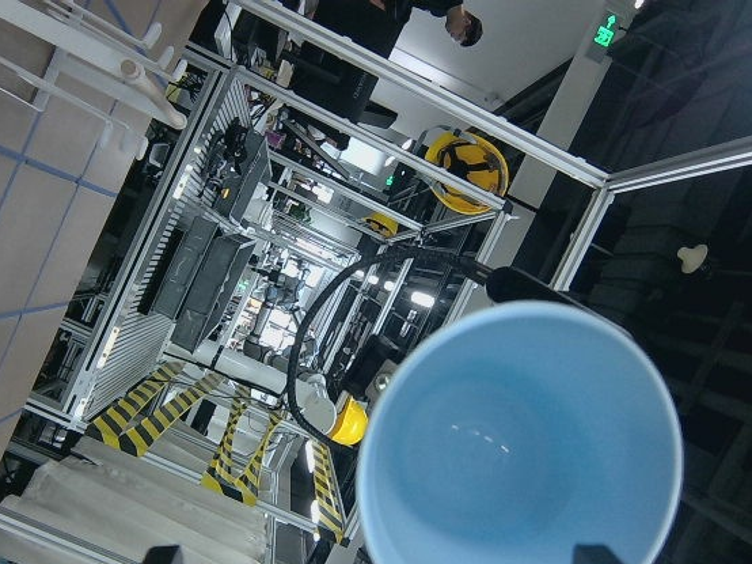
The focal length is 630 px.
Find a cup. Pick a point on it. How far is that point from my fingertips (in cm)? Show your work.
Where the fingertips would meet: pixel (372, 554), depth ≈ 16.0 cm
Cup: pixel (524, 441), depth ≈ 21.2 cm
Forward = object depth − fingertip depth = 21.2 − 16.0 = 5.2 cm
Right of the fingertips ≈ 5.5 cm
Down from the fingertips ≈ -2.0 cm
Distance = √(forward² + right² + down²) = √(5.2² + 5.5² + (-2.0)²) = 7.8 cm
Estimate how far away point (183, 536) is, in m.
2.858
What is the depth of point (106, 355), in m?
1.893
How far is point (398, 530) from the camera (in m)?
0.197
